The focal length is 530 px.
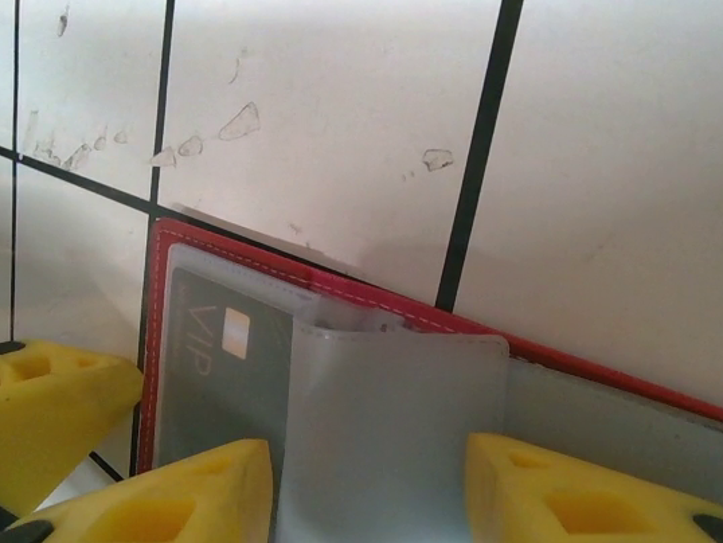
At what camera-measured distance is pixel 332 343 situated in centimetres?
9.5

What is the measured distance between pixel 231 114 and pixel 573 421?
10.5 cm

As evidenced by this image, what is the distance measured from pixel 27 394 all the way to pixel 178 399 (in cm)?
4.4

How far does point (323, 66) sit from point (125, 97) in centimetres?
8.0

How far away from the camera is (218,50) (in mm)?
136

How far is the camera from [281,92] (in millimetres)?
124

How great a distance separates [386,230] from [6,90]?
0.19m

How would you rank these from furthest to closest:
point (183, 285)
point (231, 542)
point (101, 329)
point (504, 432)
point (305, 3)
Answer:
point (101, 329) → point (183, 285) → point (305, 3) → point (504, 432) → point (231, 542)

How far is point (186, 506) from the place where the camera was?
6.9 centimetres

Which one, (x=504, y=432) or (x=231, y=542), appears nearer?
(x=231, y=542)

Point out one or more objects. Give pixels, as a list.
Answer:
- clear leaf (382, 399)

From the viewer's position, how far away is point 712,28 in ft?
0.24

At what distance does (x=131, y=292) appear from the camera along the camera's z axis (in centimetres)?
17.1

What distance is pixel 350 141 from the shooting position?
0.11 metres

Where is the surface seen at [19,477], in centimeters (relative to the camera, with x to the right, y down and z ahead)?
(-10.4, 6.3, 15.8)

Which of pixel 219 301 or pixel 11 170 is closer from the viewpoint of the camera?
pixel 219 301

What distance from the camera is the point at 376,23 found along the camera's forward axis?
0.351 feet

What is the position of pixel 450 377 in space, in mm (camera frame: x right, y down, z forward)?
(15, 18, 91)
